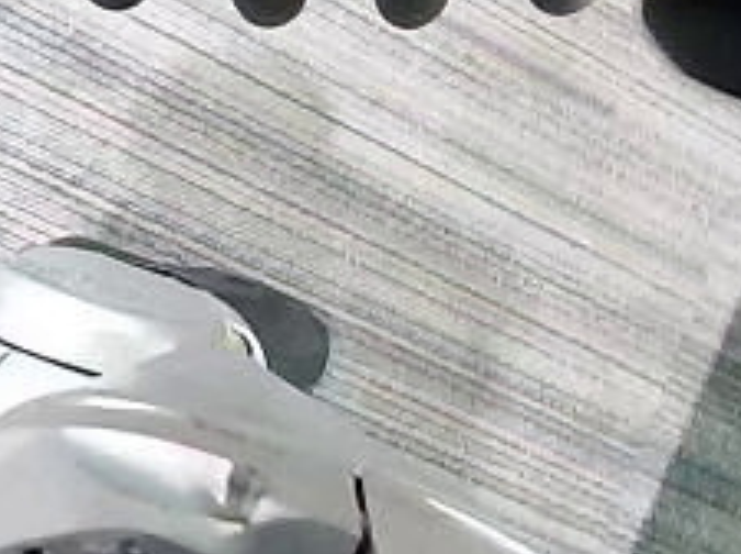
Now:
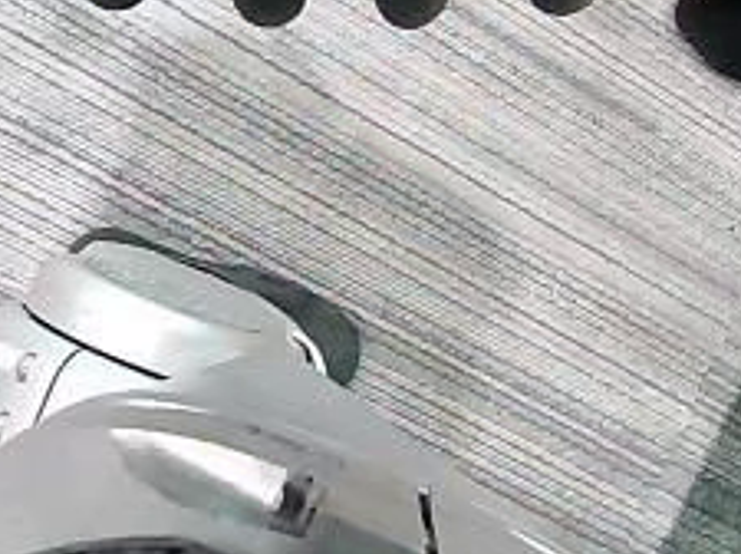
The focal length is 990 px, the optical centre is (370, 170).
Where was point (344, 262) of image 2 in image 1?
[308, 259]
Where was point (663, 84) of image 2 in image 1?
[618, 67]
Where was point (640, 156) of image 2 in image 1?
[599, 140]
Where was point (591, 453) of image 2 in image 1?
[565, 437]
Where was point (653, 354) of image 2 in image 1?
[623, 336]
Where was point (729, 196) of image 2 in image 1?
[690, 175]
